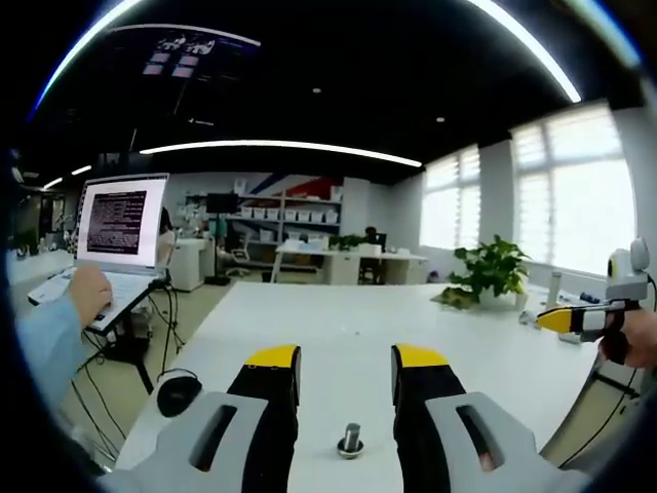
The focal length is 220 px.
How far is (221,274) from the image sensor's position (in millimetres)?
3950

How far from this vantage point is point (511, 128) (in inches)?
78.09

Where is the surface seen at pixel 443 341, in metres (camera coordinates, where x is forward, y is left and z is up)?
(0.591, -0.318, -0.286)

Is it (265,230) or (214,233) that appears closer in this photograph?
(214,233)

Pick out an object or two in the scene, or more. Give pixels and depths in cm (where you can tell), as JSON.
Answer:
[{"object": "stud", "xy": [350, 441]}, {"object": "white table", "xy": [339, 318], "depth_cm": 76.5}, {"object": "potted plant", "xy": [495, 273], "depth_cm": 78.4}]

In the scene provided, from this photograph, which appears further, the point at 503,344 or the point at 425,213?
the point at 425,213

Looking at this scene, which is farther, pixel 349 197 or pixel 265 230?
pixel 349 197

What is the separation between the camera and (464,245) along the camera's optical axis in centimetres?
327.2

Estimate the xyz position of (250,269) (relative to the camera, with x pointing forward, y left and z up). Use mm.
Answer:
(4855, 2209, -447)

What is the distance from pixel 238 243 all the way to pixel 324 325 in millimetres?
4793

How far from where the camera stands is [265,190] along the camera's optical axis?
18.524 ft

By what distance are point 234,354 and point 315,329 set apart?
27.9 cm

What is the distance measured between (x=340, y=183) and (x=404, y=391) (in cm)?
637.8

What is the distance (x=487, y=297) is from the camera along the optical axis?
32.82 inches

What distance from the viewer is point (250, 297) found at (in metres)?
0.88

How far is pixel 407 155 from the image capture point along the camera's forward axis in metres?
4.63

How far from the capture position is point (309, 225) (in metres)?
5.84

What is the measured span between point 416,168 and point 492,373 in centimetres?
543.2
